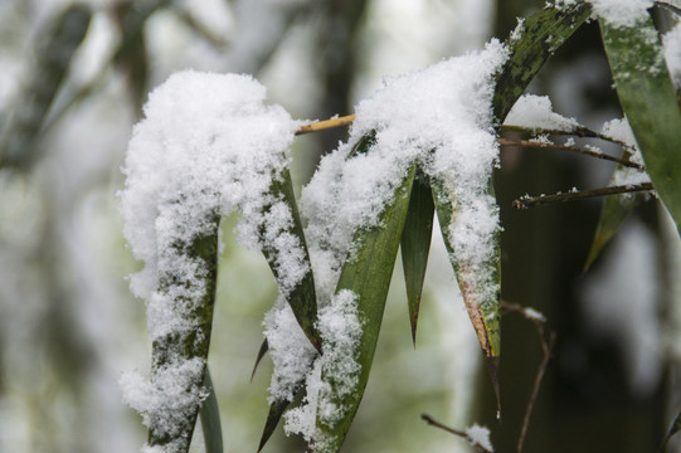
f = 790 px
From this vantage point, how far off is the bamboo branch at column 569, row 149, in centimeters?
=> 28.9 centimeters
